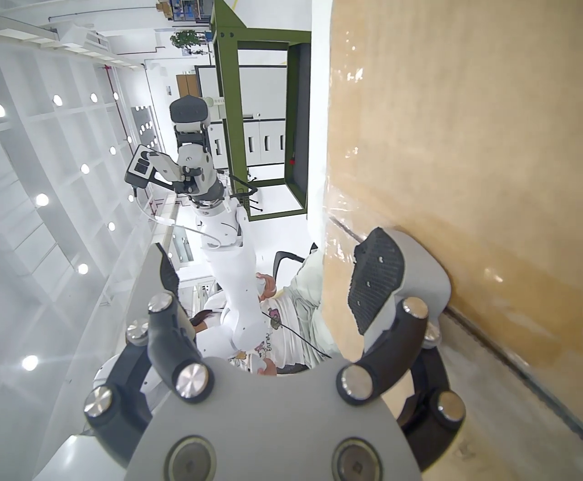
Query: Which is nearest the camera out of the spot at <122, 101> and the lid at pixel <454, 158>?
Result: The lid at pixel <454, 158>.
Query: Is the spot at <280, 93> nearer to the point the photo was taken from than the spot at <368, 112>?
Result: No.
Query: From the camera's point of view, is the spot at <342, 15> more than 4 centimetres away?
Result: Yes.
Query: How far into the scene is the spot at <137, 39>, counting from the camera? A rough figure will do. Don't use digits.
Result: Four hundred forty-nine centimetres.
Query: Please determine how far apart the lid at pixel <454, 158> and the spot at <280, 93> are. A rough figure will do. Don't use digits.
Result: One hundred eighty-five centimetres.
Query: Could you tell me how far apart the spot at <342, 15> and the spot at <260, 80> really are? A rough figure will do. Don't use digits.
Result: One hundred seventy-five centimetres.
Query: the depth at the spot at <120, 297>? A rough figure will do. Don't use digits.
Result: Five hundred centimetres.
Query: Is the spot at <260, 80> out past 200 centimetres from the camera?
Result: No.
